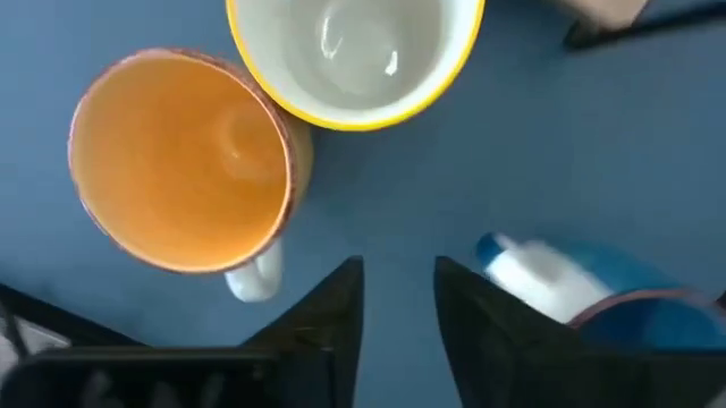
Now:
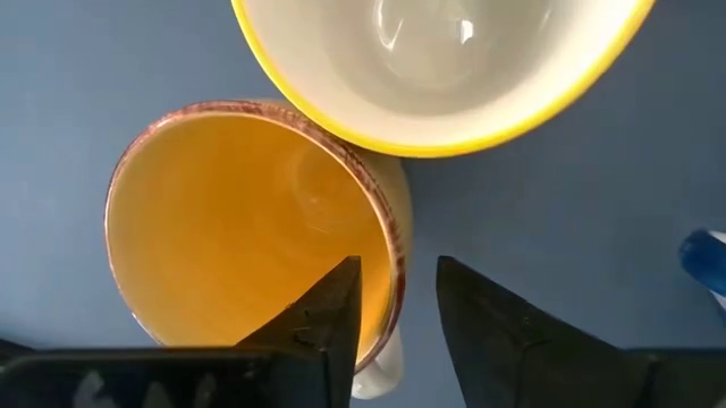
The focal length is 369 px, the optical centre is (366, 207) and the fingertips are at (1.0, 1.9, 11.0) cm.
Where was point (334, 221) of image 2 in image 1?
[250, 170]
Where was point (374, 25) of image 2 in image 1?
[319, 36]
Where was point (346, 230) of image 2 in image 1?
[257, 179]
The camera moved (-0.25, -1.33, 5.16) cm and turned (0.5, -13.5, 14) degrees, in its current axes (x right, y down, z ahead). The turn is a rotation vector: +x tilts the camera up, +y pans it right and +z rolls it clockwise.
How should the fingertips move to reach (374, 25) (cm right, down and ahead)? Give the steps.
Same point in image 1: (319, 36)
Lens distortion: small
Without the rotation = (319, 36) rotated by (-0.5, 13.5, -14) degrees = (367, 48)
Shift in y = 48 − 25 = 23 px
Pixels from centre = 48 − 207 = -159 px
Depth = (focal length × move down − pixels from centre × move ahead) / shift = (369 × (-1.33) − (-159) × 5.16) / 23 = (-490.77 − (-820.44)) / 23 = 329.67 / 23 = 14.3 cm
Right of the camera = (x − centre x) × depth / focal length = (374 − 366) × 14.3 / 369 = 0.3 cm
Down from the camera = (y − centre y) × depth / focal length = (25 − 207) × 14.3 / 369 = -7.1 cm
Offset = (right, down, depth) − fingertips = (0.3, -7.1, 14.3) − (1.0, 1.9, 11.0) = (-0.7, -9.0, 3.3) cm
Between the fingers? no
